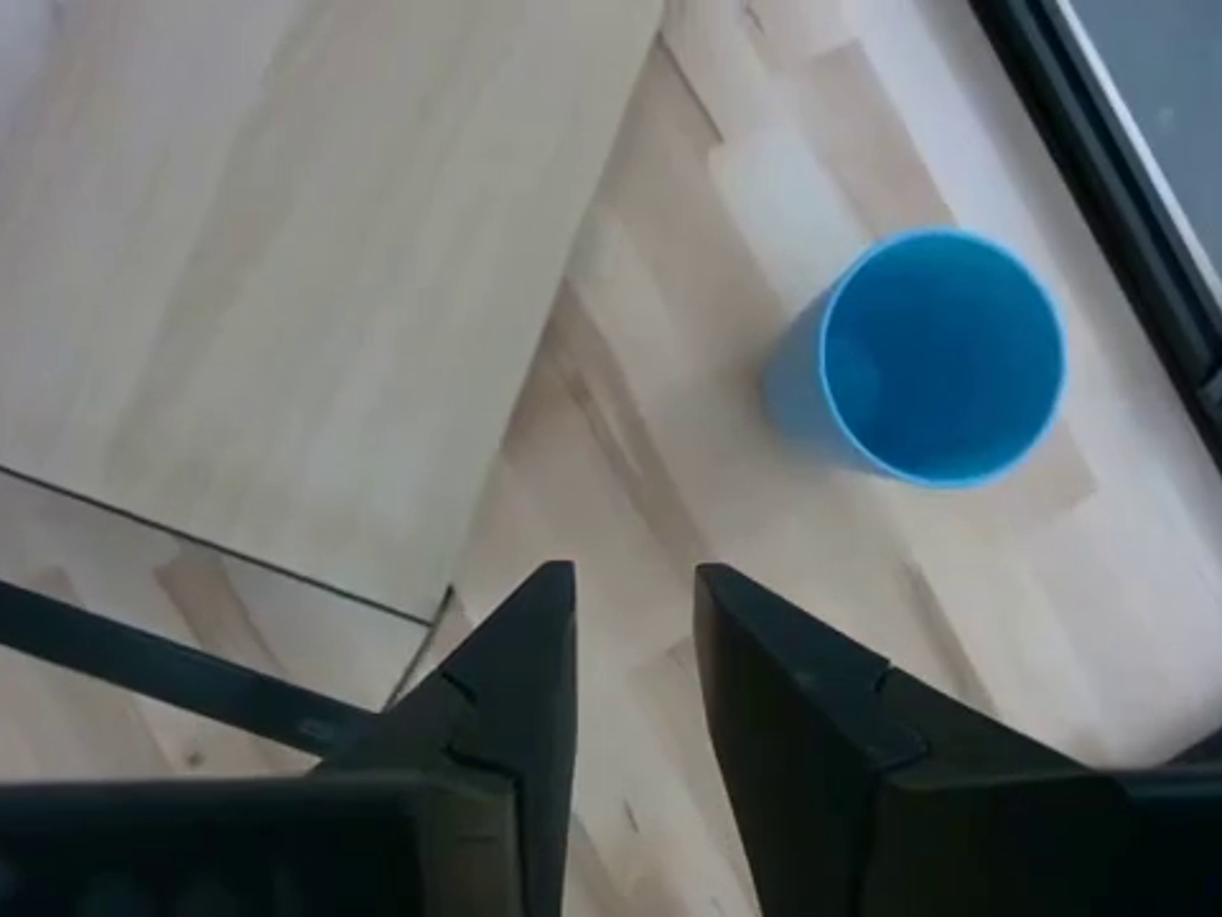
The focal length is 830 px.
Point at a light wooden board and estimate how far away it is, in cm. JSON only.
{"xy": [232, 342], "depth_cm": 28.9}
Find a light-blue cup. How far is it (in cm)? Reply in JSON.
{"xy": [917, 370], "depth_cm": 32.6}
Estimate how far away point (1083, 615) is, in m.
0.35
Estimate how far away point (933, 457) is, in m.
0.29
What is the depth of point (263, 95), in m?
0.29
